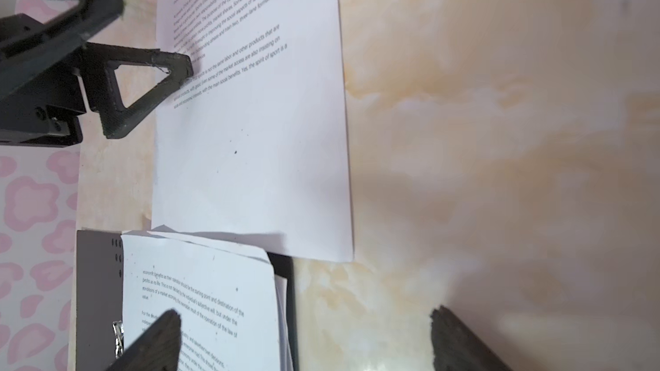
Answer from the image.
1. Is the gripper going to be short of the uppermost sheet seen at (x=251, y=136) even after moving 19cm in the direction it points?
no
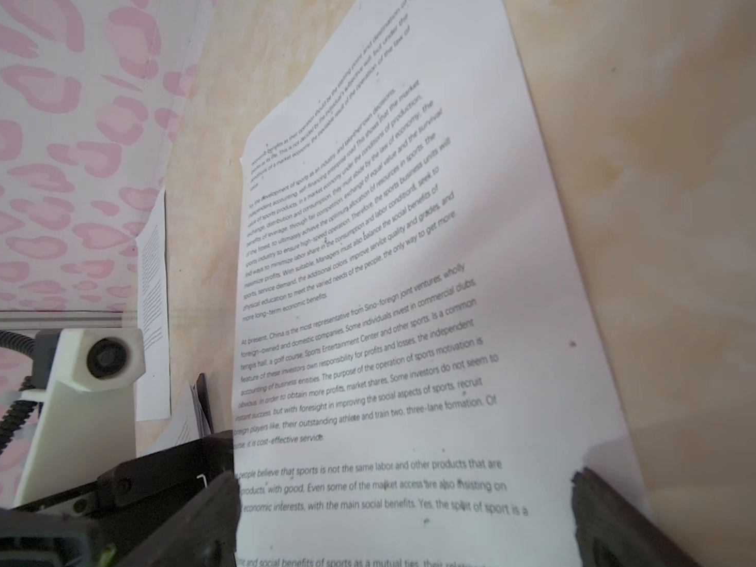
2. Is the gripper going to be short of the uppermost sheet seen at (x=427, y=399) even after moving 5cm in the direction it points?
no
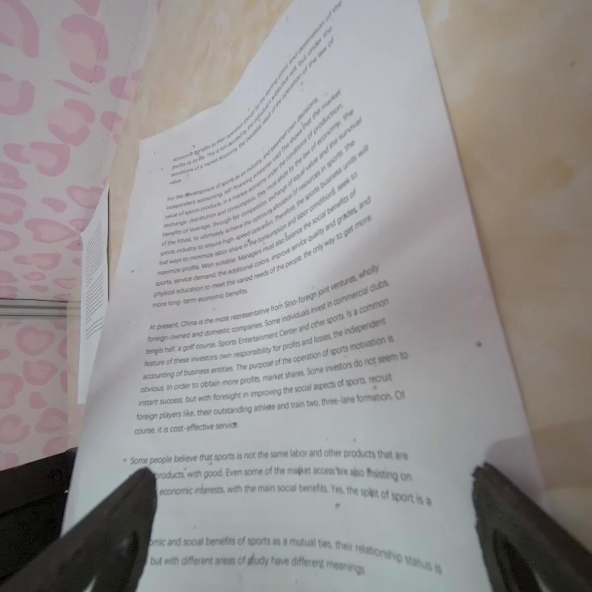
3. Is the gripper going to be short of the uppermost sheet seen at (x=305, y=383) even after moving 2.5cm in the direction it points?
yes
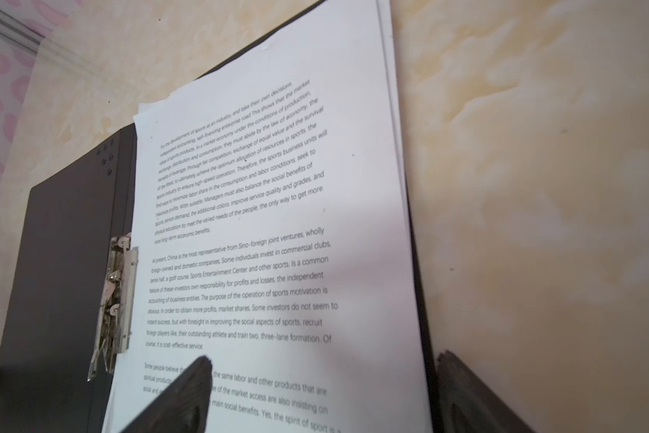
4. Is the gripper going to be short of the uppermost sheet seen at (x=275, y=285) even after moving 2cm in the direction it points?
yes
